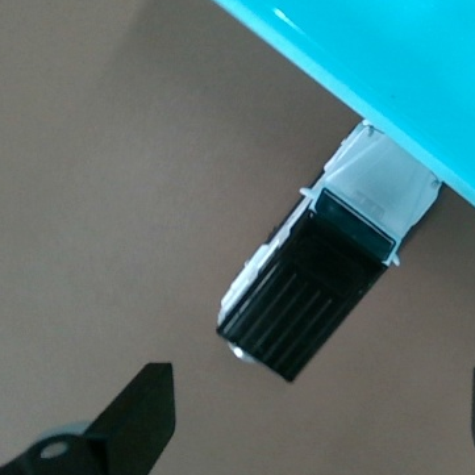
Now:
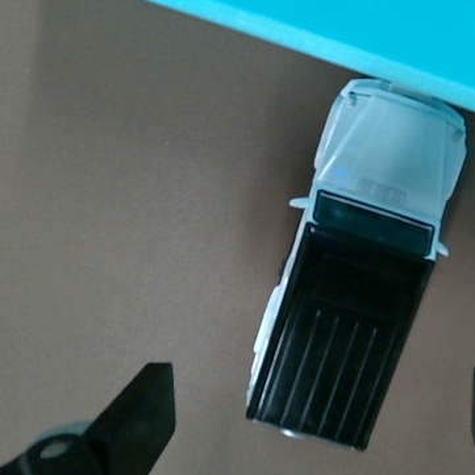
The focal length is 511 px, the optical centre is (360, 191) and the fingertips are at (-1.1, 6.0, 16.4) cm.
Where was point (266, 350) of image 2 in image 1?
[246, 287]
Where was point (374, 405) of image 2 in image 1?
[310, 353]
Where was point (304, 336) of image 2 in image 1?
[278, 287]
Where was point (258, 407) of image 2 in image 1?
[227, 326]
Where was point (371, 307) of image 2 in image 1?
[333, 283]
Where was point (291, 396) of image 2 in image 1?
[254, 327]
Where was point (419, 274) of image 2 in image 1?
[374, 271]
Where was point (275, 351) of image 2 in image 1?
[254, 291]
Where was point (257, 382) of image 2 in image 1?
[233, 308]
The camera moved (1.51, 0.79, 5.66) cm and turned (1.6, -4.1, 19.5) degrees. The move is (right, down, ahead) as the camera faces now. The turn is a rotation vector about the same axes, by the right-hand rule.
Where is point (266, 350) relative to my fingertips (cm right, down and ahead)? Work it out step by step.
Match in image 1: (246, 287)
Lens distortion: small
Without the rotation = (246, 287) rotated by (-1.6, 4.1, -19.5) degrees = (323, 327)
Shift in x = 323 - 266 = 57 px
Pixels from centre = 323 - 360 = -37 px
Depth = (focal length * move right - pixels from centre * move ahead) / shift = (511 * 1.51 - (-37) * 5.66) / 57 = (771.61 - (-209.42)) / 57 = 981.03 / 57 = 17.2 cm
Right of the camera = (x - centre x) * depth / focal length = (266 - 360) * 17.2 / 511 = -3.2 cm
Down from the camera = (y - centre y) * depth / focal length = (350 - 191) * 17.2 / 511 = 5.4 cm
From the fingertips = (right, down, depth) - fingertips = (-3.2, 5.4, 17.2) - (-1.1, 6.0, 16.4) = (-2.1, -0.6, 0.8) cm
Between the fingers? maybe
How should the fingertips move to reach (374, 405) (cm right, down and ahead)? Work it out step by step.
Match in image 1: (310, 353)
Lens distortion: small
Without the rotation = (310, 353) rotated by (-1.6, 4.1, -19.5) degrees = (405, 370)
Shift in y = 370 - 405 = -35 px
Pixels from centre = 370 - 191 = 179 px
Depth = (focal length * move down - pixels from centre * move ahead) / shift = (511 * 0.79 - 179 * 5.66) / (-35) = (403.69 - 1013.14) / (-35) = -609.45 / (-35) = 17.4 cm
Right of the camera = (x - centre x) * depth / focal length = (374 - 360) * 17.4 / 511 = 0.5 cm
Down from the camera = (y - centre y) * depth / focal length = (405 - 191) * 17.4 / 511 = 7.3 cm
From the fingertips = (right, down, depth) - fingertips = (0.5, 7.3, 17.4) - (-1.1, 6.0, 16.4) = (1.6, 1.3, 1.0) cm
Between the fingers? maybe
